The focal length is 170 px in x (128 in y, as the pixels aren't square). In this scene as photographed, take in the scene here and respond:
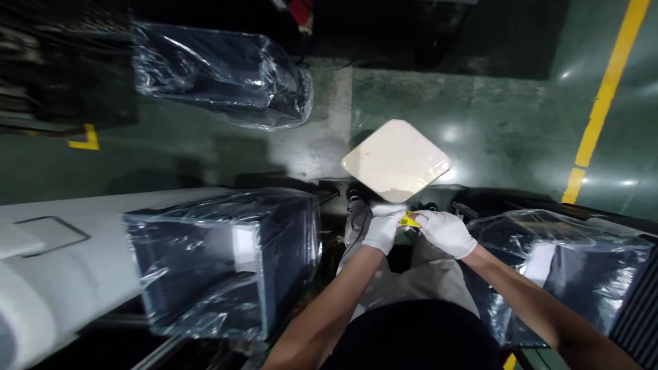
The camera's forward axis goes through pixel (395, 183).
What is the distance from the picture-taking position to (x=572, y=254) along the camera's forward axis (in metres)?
0.68

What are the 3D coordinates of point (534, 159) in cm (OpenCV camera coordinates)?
(91.5, -20.9, 110.5)

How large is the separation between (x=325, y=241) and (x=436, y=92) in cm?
140.7

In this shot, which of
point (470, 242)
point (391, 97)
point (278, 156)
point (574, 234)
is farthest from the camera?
point (278, 156)

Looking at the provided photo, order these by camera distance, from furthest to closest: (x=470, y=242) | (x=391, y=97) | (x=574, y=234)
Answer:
(x=391, y=97)
(x=574, y=234)
(x=470, y=242)

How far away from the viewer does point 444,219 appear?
0.35 m

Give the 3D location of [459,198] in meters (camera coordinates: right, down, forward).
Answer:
(0.448, 0.140, 1.178)

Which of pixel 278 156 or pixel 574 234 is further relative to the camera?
pixel 278 156

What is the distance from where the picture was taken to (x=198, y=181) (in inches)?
46.74

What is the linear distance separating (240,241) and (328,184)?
0.58 meters

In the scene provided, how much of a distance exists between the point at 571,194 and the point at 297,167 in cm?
192.1

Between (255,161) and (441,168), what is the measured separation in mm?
1233

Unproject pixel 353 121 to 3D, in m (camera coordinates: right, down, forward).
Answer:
(-0.255, -0.498, 1.017)

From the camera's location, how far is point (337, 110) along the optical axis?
1007mm

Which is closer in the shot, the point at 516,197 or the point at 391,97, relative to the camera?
the point at 391,97

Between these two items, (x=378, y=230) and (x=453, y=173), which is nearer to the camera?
(x=378, y=230)

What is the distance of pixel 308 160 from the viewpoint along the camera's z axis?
3.633 ft

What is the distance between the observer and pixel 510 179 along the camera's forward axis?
1.14 meters

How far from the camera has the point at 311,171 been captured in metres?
1.13

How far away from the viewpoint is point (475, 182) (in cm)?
114.3

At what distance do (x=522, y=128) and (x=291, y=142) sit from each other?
1450mm

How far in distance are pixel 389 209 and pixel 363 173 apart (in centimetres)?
80.0

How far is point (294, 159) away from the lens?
43.53 inches
